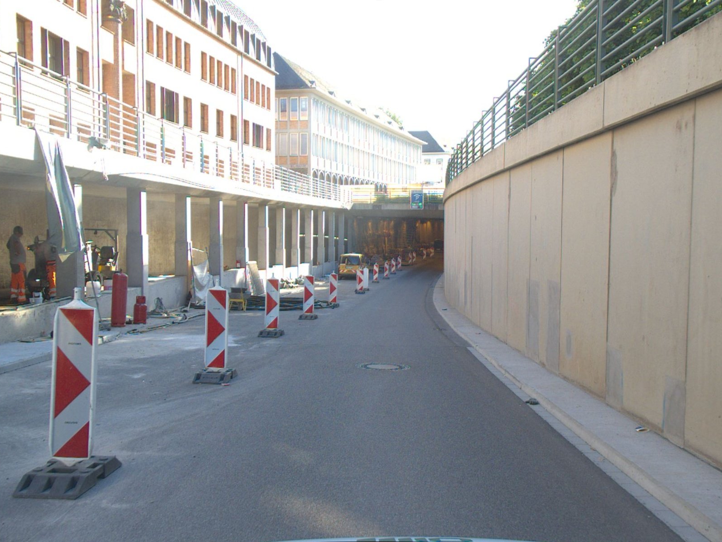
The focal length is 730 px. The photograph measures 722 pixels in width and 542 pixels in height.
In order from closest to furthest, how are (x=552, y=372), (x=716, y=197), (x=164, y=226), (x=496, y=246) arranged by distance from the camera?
(x=716, y=197) → (x=552, y=372) → (x=496, y=246) → (x=164, y=226)

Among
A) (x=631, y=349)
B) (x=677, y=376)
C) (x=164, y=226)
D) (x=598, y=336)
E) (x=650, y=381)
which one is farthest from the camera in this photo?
(x=164, y=226)

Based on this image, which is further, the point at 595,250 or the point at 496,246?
the point at 496,246

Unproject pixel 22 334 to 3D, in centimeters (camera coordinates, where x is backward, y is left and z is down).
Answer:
(-1327, 609, 109)

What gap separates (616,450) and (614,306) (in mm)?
2182

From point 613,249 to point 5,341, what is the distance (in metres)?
10.1

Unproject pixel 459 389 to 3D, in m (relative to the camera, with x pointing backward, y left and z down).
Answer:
(-9.19, -1.25, 1.43)

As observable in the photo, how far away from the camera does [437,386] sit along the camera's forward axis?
9350mm

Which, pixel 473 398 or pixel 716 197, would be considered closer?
pixel 716 197

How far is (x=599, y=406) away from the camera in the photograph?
25.1ft

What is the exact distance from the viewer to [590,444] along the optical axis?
639cm

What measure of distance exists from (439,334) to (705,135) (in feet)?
37.8

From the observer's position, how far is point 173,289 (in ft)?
73.0

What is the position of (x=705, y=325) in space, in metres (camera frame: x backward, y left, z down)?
(-5.64, -2.70, 0.41)

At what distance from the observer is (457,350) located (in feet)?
43.6

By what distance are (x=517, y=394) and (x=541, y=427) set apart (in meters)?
1.82

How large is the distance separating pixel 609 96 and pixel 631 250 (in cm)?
159

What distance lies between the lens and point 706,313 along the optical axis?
5.63m

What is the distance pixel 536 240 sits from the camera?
11.5 metres

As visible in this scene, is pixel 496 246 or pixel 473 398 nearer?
pixel 473 398

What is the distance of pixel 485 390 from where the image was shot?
913 cm

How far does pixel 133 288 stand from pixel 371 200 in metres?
44.5

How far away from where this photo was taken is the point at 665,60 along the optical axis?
621 cm
